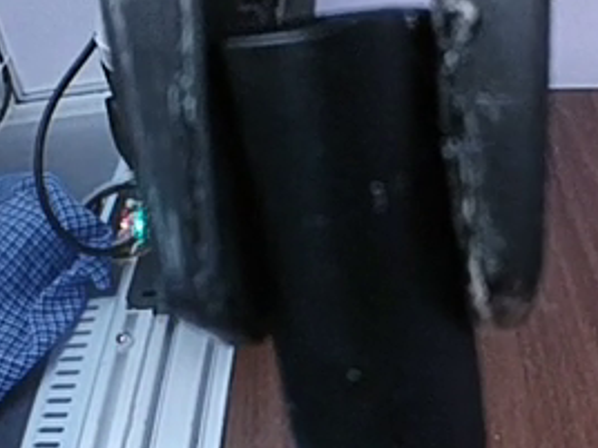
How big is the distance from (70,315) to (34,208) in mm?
79

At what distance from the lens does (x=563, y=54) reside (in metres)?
0.68

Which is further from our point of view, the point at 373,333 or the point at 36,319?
the point at 36,319

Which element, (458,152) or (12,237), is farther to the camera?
(12,237)

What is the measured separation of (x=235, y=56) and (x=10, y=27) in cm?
74.4

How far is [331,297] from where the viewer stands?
47 millimetres

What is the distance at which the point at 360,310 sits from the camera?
0.155 ft

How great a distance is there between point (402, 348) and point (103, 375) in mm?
445

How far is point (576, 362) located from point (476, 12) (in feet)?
1.38

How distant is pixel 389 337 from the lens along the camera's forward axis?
4.8 centimetres

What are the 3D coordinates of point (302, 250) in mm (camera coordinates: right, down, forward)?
(0, 2, 47)

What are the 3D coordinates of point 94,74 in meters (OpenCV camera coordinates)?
(-0.206, -0.152, 0.737)

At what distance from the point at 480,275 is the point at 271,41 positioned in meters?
0.02

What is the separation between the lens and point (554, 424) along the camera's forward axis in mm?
394

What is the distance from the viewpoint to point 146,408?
44.0 centimetres

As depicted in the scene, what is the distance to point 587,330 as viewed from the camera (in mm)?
440

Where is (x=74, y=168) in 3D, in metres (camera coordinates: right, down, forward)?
(-0.195, -0.051, 0.642)

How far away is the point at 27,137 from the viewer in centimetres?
69.3

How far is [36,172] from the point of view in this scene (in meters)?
0.46
